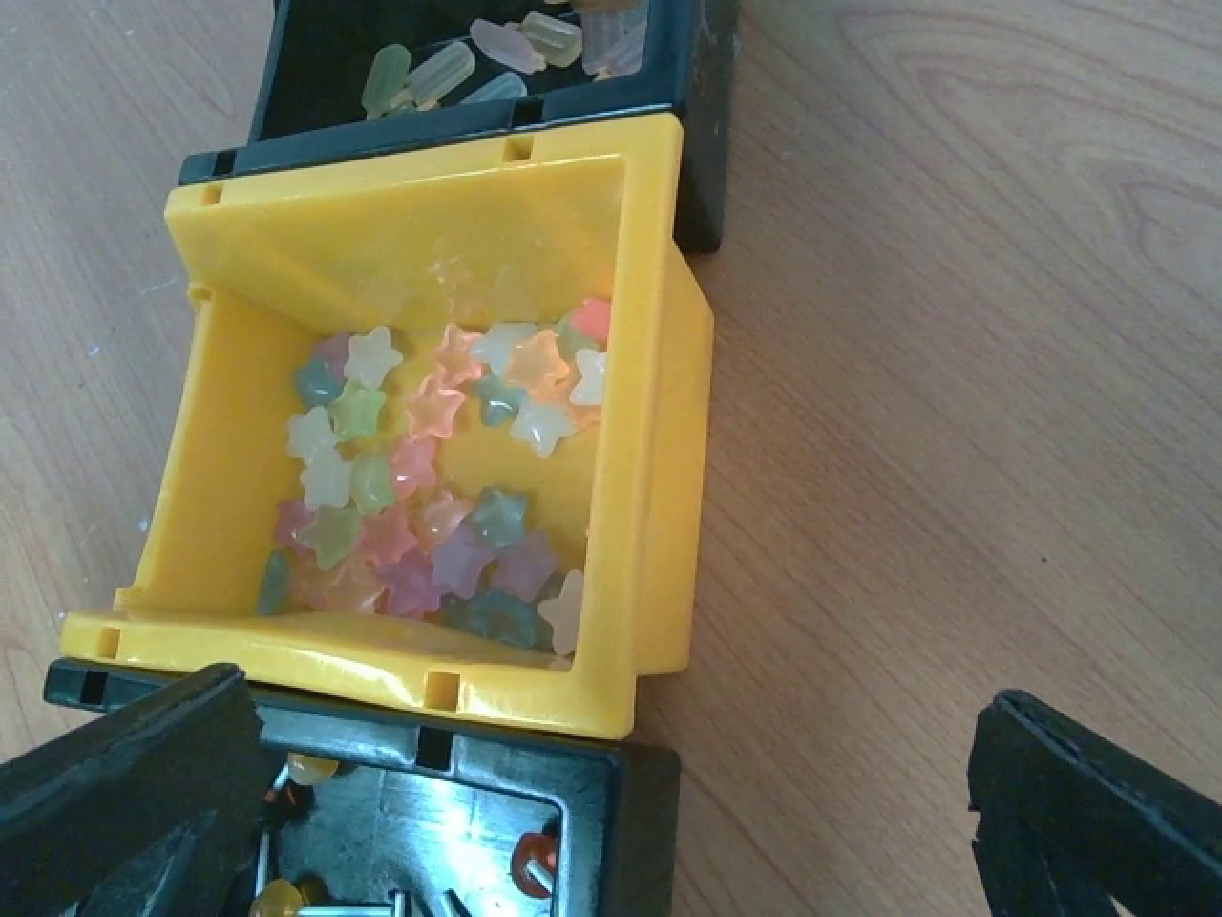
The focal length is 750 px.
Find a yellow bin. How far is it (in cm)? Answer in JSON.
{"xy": [478, 234], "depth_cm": 18.4}
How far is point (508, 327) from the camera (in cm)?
23.2
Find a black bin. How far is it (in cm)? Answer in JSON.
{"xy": [312, 77], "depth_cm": 26.4}
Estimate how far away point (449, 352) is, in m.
0.239
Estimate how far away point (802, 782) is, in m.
0.182
